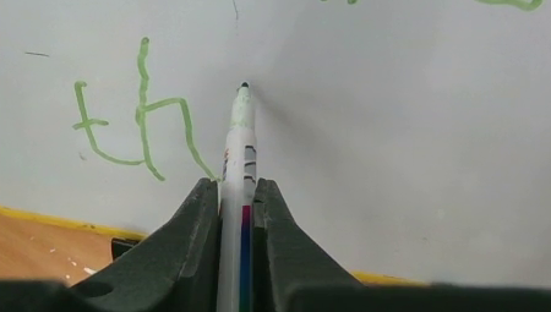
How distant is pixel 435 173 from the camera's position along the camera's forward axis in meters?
0.212

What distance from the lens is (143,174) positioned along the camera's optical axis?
0.246 meters

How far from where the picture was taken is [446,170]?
0.210m

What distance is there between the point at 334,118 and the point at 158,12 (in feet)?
0.254

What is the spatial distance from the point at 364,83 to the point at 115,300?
0.466 ft

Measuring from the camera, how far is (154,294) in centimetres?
7.1

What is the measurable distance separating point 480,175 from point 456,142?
1.9 cm

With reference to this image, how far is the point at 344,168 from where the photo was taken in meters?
0.219

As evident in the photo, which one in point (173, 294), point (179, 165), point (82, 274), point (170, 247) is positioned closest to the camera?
point (173, 294)

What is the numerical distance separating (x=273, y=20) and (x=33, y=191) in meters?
0.165

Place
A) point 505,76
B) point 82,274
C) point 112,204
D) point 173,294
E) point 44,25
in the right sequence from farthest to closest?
point 82,274, point 112,204, point 44,25, point 505,76, point 173,294

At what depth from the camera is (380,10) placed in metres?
0.173

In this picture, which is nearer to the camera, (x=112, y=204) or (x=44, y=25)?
(x=44, y=25)

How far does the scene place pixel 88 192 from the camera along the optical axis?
0.859 feet

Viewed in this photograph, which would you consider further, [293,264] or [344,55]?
[344,55]

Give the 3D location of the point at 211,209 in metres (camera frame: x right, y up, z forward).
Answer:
(-0.014, -0.012, 0.118)

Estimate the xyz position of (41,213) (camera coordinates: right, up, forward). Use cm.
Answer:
(-12.6, -3.1, 28.0)

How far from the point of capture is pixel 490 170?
8.11 inches

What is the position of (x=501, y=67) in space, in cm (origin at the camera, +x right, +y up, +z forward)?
(7.6, 3.0, 17.8)

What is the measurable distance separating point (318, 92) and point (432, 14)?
0.164ft

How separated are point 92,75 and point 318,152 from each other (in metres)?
0.099

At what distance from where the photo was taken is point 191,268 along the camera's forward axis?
0.086 meters

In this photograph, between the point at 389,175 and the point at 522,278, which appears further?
the point at 522,278
